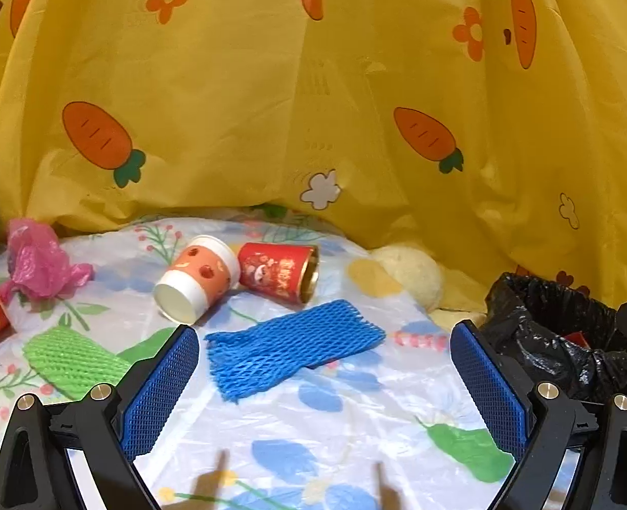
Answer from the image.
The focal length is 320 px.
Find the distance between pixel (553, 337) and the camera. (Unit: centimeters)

21.8 centimeters

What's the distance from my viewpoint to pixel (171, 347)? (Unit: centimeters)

9.4 centimeters

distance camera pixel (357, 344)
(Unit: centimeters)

29.3 centimeters

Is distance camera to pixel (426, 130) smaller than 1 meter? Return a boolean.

true

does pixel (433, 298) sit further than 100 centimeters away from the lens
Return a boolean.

false

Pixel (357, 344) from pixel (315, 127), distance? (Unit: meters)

0.282 meters

